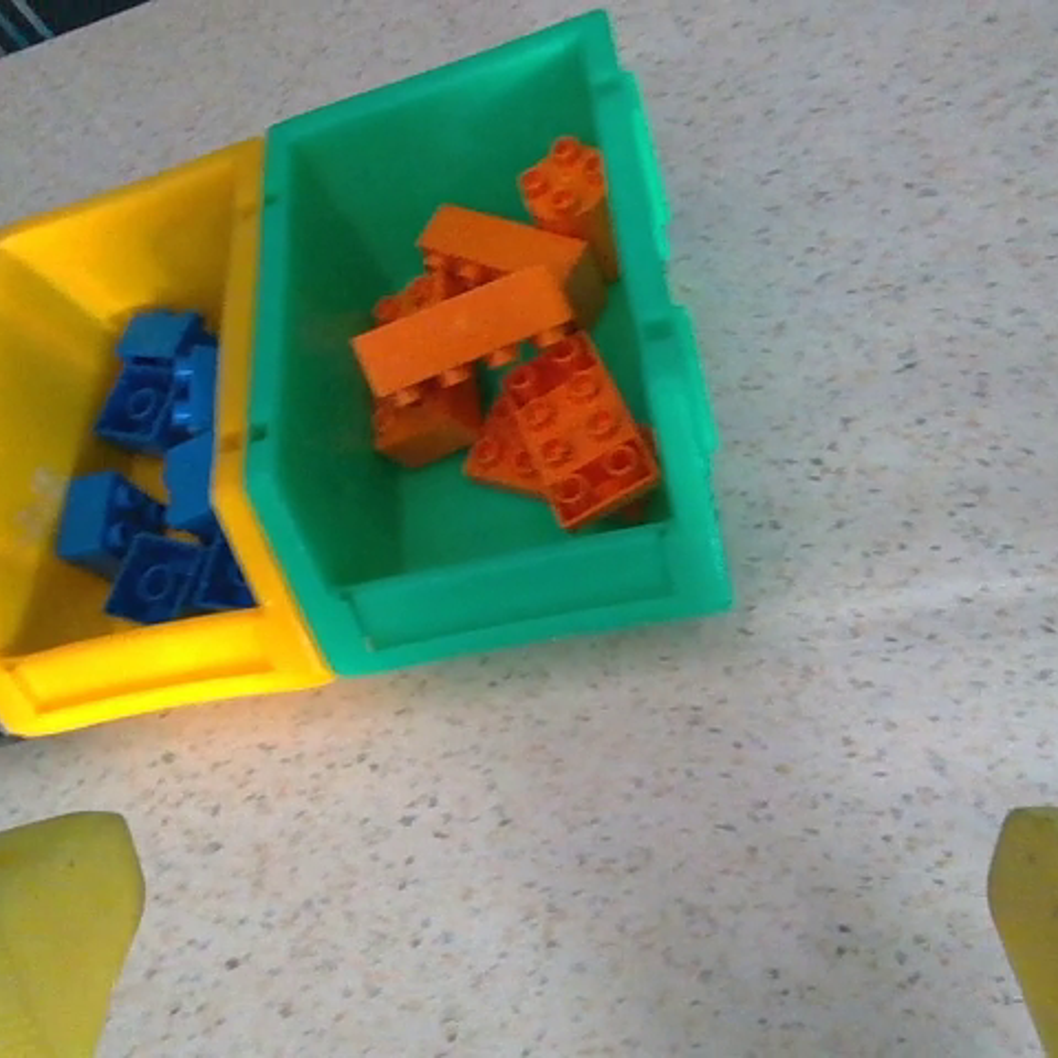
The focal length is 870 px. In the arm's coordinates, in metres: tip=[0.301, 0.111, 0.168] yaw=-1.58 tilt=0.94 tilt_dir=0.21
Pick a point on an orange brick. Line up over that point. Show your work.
Orange brick: pixel (470, 247)
Going straight down, the gripper lands at: (738, 912)
Gap right in the picture: about -0.065 m
Gap up in the picture: about 0.212 m
Picture right, in the arm's axes = (cos(yaw), sin(yaw)) = (cos(-1.58), sin(-1.58)) = (-0.009, -1.000)
Picture up, in the arm's axes = (-sin(yaw), cos(yaw)) = (1.000, -0.009)
Move = gap right * picture right + gap up * picture up = -0.065 * (-0.009, -1.000) + 0.212 * (1.000, -0.009) = (0.213, 0.063) m
Target = tip + move = (0.301, 0.111) + (0.213, 0.063) = (0.514, 0.174) m
Length of the move = sqrt(0.213^2 + 0.063^2) = 0.222 m
Lined up before moving (within 0.02 m)? 0.222 >= 0.02, so no
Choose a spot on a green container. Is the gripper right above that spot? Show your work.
Green container: pixel (446, 571)
Going straight down, the gripper lands at: (738, 912)
Gap right in the picture: about -0.066 m
Gap up in the picture: about 0.087 m
Picture right, in the arm's axes = (cos(yaw), sin(yaw)) = (cos(-1.58), sin(-1.58)) = (-0.009, -1.000)
Picture up, in the arm's axes = (-sin(yaw), cos(yaw)) = (1.000, -0.009)
Move = gap right * picture right + gap up * picture up = -0.066 * (-0.009, -1.000) + 0.087 * (1.000, -0.009) = (0.088, 0.065) m
Target = tip + move = (0.301, 0.111) + (0.088, 0.065) = (0.389, 0.176) m
Length of the move = sqrt(0.088^2 + 0.065^2) = 0.109 m
Lined up (within 0.02 m)? 0.109 >= 0.02, so no
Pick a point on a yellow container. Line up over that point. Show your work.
Yellow container: pixel (54, 666)
Going straight down, the gripper lands at: (738, 912)
Gap right in the picture: about -0.200 m
Gap up in the picture: about 0.073 m
Picture right, in the arm's axes = (cos(yaw), sin(yaw)) = (cos(-1.58), sin(-1.58)) = (-0.009, -1.000)
Picture up, in the arm's axes = (-sin(yaw), cos(yaw)) = (1.000, -0.009)
Move = gap right * picture right + gap up * picture up = -0.200 * (-0.009, -1.000) + 0.073 * (1.000, -0.009) = (0.075, 0.199) m
Target = tip + move = (0.301, 0.111) + (0.075, 0.199) = (0.376, 0.310) m
Length of the move = sqrt(0.075^2 + 0.199^2) = 0.213 m
Lined up before moving (within 0.02 m)? 0.213 >= 0.02, so no
